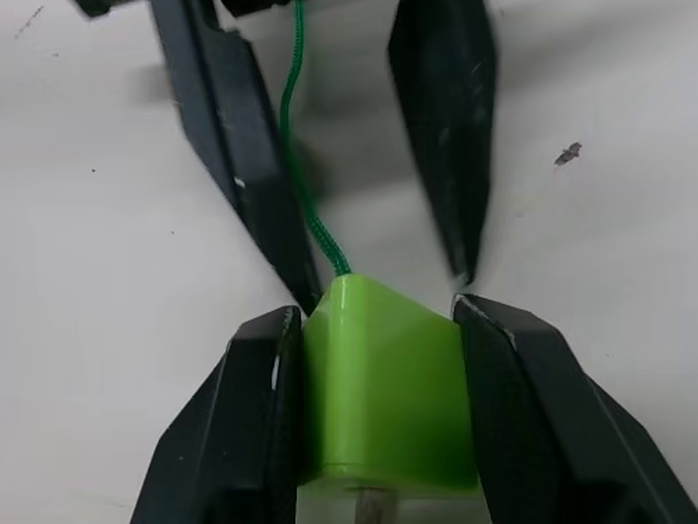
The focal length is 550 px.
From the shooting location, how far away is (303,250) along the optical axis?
9.7 centimetres

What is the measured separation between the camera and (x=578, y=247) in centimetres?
10.4

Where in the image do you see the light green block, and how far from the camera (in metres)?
(382, 389), 0.077 metres

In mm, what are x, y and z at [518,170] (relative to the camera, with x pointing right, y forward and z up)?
(34, 113, 18)

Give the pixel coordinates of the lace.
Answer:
(305, 187)

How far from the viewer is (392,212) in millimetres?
112

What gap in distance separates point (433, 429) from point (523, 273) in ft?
0.123

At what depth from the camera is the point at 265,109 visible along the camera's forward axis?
0.094m

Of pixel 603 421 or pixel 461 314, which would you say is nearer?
pixel 603 421

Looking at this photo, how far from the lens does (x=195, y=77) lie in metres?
0.094

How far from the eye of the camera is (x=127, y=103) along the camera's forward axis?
13.4 cm

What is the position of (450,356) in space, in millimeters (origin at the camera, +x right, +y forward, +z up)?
(16, 89, -15)

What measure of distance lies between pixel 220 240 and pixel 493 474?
6.8 centimetres

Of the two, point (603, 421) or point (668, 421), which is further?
point (668, 421)

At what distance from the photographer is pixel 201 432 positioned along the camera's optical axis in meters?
0.063

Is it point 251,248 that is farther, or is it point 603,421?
point 251,248

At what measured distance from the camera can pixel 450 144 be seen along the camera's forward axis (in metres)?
0.100

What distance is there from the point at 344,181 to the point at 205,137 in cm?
3.3

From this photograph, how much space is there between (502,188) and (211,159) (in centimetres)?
5.7
